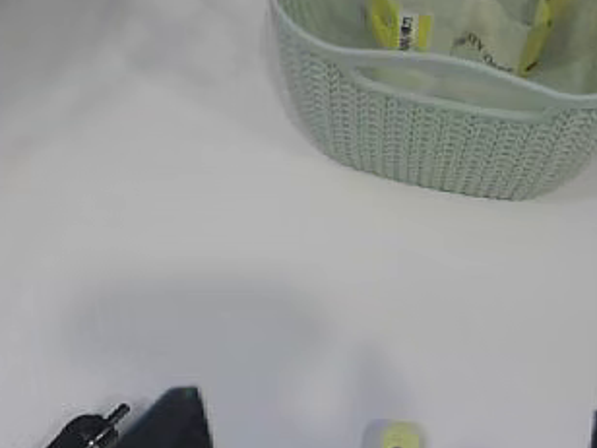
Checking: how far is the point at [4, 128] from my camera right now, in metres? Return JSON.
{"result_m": 0.430}
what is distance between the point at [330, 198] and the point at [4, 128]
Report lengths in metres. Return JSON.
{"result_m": 0.145}
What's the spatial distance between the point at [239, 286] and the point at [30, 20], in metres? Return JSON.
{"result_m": 0.174}
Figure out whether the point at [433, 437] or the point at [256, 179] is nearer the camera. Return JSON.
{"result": "point at [433, 437]"}
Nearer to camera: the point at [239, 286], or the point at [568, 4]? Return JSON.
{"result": "point at [239, 286]"}
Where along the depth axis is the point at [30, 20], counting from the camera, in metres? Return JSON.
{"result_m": 0.463}
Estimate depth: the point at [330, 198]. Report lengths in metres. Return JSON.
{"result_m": 0.408}
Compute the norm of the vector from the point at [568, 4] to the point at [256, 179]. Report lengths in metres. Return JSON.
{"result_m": 0.178}
